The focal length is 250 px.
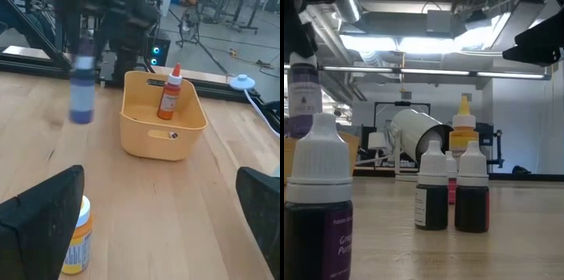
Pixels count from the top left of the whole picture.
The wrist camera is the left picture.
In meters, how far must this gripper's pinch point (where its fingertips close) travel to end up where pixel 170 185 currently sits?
0.283

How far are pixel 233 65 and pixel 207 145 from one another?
3.163m

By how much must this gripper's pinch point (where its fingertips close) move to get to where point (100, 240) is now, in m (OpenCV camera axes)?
(-0.055, 0.098, 0.183)

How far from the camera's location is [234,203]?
0.378 metres

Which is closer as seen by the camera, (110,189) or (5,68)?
(110,189)

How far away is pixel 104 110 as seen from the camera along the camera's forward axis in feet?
1.731

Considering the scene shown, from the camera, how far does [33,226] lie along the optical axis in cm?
6.6

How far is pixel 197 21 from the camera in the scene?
3830mm

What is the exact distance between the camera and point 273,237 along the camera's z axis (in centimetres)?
8.3

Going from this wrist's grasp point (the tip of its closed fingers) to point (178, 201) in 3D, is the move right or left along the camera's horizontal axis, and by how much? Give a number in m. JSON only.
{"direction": "right", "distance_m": 0.045}

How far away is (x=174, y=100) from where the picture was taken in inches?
19.84

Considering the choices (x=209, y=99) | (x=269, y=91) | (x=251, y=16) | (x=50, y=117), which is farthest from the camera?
(x=251, y=16)

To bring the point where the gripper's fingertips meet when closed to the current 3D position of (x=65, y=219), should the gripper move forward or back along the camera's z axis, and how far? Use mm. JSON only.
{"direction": "back", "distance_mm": 23}

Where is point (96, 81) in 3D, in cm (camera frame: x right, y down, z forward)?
(-10.6, -14.4, 61.9)

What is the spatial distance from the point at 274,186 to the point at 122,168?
0.322 meters

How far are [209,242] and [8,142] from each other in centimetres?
33.1

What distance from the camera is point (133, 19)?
0.361 metres

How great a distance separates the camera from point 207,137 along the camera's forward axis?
0.511m

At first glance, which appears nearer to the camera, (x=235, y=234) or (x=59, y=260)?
(x=59, y=260)

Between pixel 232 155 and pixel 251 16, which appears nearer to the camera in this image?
pixel 232 155

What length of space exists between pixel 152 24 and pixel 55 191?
1.155 ft

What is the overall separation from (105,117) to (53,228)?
0.436 metres

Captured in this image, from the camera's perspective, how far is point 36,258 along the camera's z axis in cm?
6.9

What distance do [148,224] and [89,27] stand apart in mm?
262

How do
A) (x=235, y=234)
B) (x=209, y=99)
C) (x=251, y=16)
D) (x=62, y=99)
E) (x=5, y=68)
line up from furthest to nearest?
(x=251, y=16), (x=209, y=99), (x=5, y=68), (x=62, y=99), (x=235, y=234)

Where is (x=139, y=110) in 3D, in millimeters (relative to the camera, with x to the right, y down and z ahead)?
(-1, -64, 543)

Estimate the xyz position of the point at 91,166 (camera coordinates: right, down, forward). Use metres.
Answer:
(-0.075, 0.041, 0.389)
